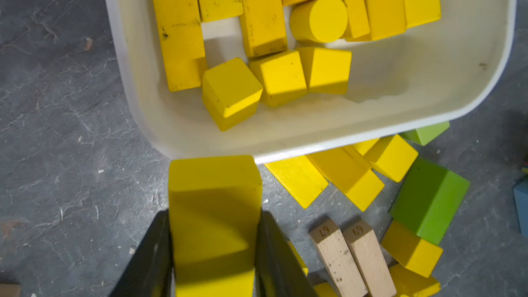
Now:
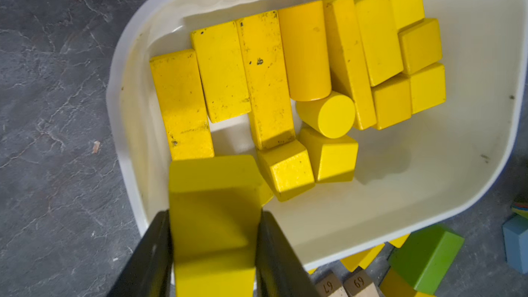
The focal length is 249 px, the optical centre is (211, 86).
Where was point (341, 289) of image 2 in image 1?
[338, 232]
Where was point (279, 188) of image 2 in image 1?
[270, 90]
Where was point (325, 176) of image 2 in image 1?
[317, 84]
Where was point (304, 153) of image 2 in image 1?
[295, 56]
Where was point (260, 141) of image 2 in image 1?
[252, 47]
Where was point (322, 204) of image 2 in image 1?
[315, 114]
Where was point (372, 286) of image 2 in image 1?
[372, 234]
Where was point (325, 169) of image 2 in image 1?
[317, 76]
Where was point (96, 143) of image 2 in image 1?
[89, 39]
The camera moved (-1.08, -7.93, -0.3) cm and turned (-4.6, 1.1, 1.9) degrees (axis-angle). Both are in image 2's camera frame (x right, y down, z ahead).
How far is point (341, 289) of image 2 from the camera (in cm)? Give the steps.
In image 1: (338, 232)
Lens distortion: small, but non-square pixels can throw off triangulation
Depth ~ 23.3 cm
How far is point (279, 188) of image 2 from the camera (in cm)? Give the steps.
In image 1: (270, 90)
Lens distortion: small, but non-square pixels can throw off triangulation
Depth ~ 17.4 cm
